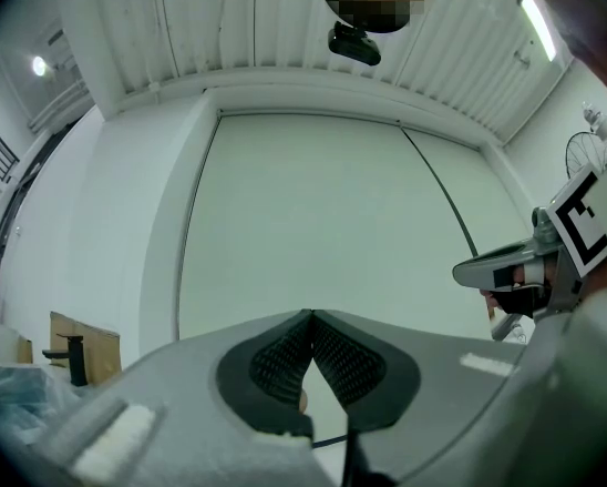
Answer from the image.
What is the distance between the camera and the point at x=201, y=129? [inches] Round it.
=> Approximately 33 inches.
Say whether the point at x=207, y=158 sits closer to the lens than the point at x=207, y=316 does. Return a boolean.
=> False
Which is the far one, the point at x=343, y=104 or the point at x=310, y=161?
=> The point at x=343, y=104.
